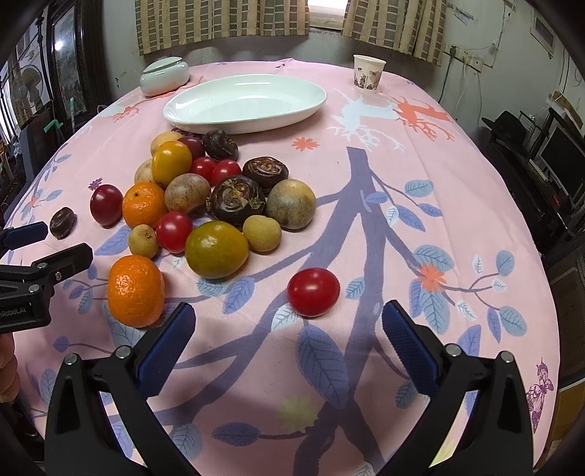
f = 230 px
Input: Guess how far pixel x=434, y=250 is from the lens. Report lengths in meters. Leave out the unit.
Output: 0.17
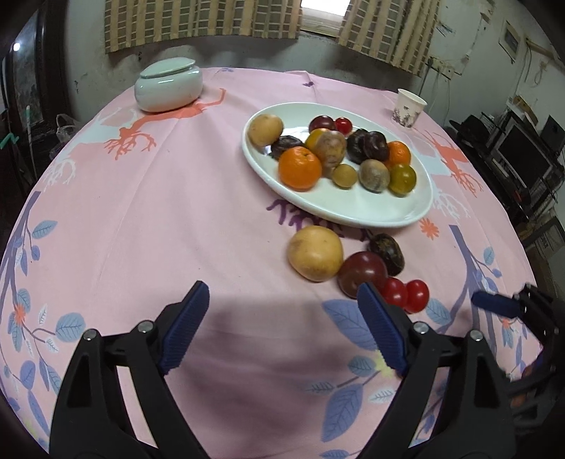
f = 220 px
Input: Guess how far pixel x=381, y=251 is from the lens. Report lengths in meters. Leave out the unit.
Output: 0.17
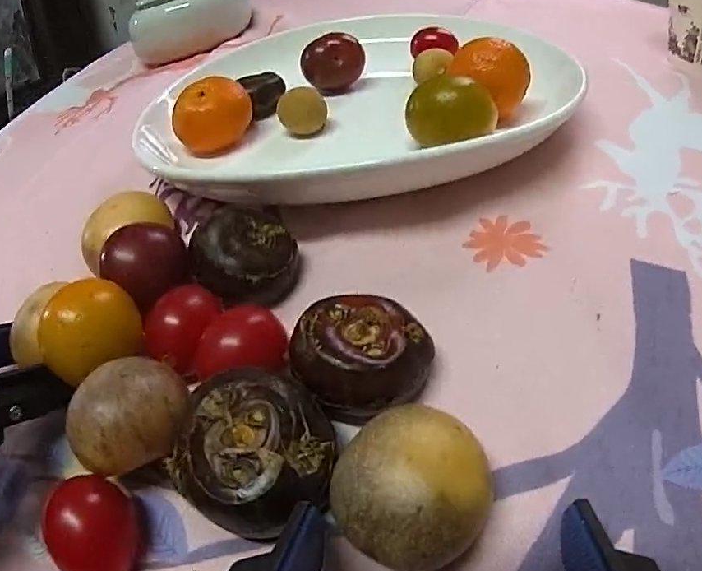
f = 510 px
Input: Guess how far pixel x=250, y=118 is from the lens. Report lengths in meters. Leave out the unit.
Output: 0.27
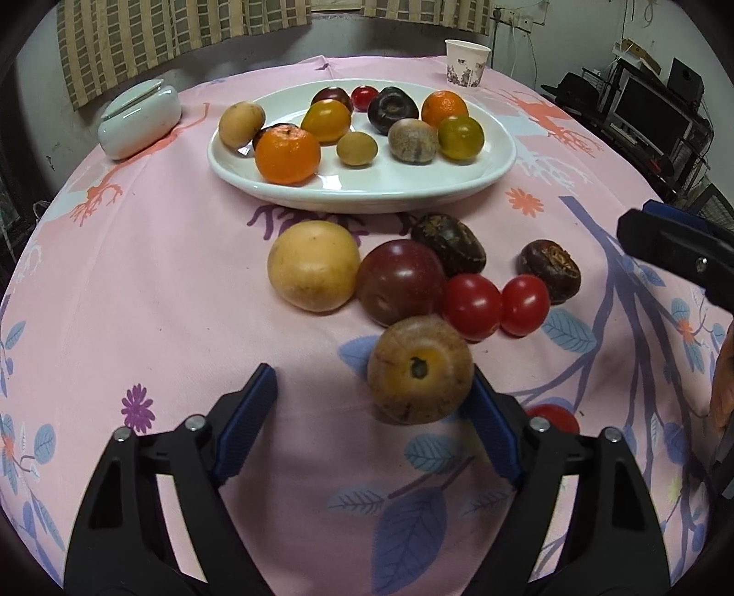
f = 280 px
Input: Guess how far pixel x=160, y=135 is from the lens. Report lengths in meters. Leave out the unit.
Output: 0.26
